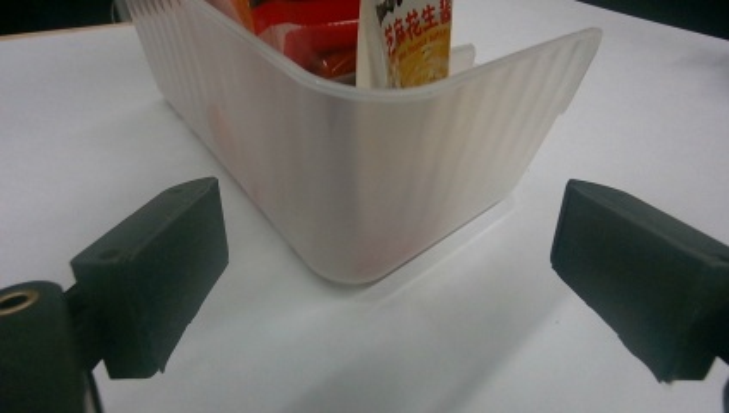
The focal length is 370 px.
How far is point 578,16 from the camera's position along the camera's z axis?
0.52m

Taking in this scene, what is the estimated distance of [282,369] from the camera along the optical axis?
127 millimetres

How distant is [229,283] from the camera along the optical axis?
5.96 inches

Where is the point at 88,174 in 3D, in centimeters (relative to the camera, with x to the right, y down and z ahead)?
(-14.6, -1.7, 19.6)

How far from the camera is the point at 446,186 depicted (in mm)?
134

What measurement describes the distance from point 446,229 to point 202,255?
11.2 cm

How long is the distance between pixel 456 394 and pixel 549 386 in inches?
1.36

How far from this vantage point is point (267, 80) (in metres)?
0.10

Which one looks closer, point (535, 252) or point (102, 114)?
point (535, 252)

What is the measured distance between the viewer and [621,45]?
434mm

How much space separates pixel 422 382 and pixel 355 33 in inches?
5.39

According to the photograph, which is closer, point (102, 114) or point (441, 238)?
point (441, 238)

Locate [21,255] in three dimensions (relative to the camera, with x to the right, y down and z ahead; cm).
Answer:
(-14.4, 2.1, 15.6)

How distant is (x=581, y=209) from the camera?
0.08m

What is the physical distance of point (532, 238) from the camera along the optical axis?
18.5 cm

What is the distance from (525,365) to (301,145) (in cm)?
11.2

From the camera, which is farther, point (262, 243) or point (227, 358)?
point (262, 243)

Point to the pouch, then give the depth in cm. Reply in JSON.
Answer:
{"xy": [413, 40], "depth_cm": 12.9}
